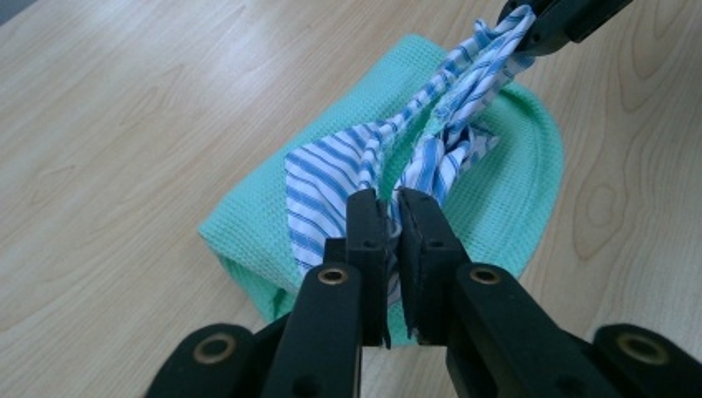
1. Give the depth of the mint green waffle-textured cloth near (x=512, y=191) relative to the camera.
18.4 centimetres from the camera.
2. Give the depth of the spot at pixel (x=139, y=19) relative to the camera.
28.9 centimetres from the camera.
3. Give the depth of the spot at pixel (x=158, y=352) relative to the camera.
16.7 centimetres from the camera.
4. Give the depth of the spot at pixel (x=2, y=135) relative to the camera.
24.3 centimetres from the camera.
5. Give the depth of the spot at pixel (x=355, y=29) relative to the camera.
25.7 centimetres from the camera.
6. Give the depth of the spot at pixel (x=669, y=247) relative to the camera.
16.4 centimetres from the camera.
